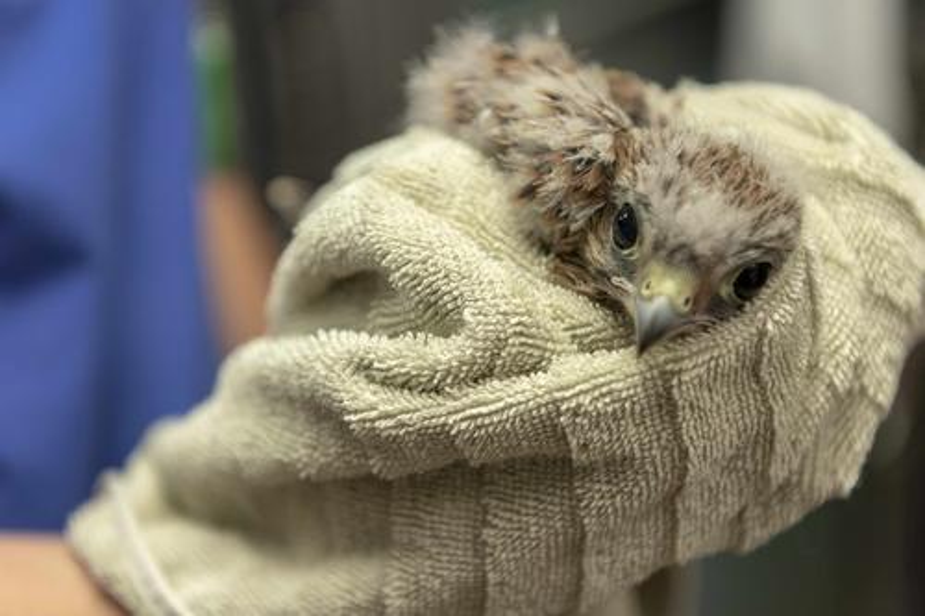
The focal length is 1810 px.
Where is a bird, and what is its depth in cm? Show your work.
Position in the image: (613, 180)
Edge pixels: (431, 50), (764, 283)
Span in pixels = sqrt((764 - 431)^2 + (283 - 50)^2) = 406 px
Physical span ≈ 9.0 cm
Distance from the camera = focal length * physical span / span in pixels = 1810 * 9.0 / 406 = 40.1 cm
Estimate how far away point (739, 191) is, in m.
0.385
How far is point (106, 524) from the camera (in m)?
0.507
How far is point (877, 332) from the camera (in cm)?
42.7
